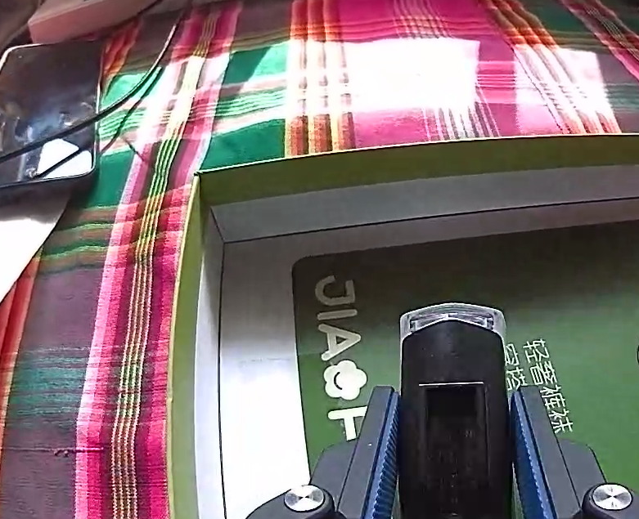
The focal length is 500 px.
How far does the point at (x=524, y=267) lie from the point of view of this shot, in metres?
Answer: 0.163 m
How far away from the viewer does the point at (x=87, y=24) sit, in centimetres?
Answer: 32.5 cm
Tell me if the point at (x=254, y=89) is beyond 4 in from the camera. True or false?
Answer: true
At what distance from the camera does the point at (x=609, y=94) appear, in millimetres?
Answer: 227 mm
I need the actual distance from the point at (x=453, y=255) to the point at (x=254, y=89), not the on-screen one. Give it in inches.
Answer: 5.5 in
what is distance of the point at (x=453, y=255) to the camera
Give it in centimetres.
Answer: 17.0 cm
